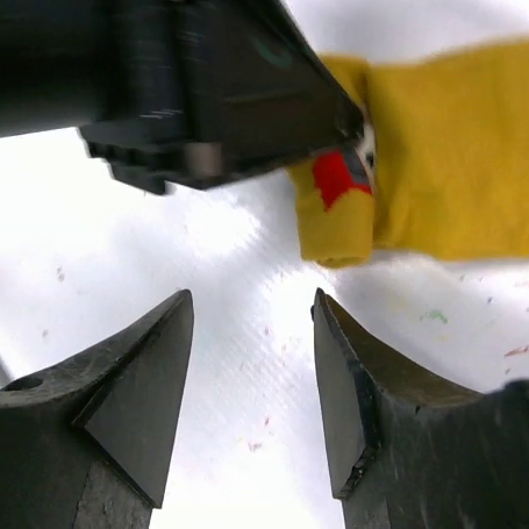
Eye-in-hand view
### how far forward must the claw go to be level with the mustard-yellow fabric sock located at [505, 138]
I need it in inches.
2.4 in

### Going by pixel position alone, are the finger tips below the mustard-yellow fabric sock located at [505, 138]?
yes

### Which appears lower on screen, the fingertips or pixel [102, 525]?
pixel [102, 525]

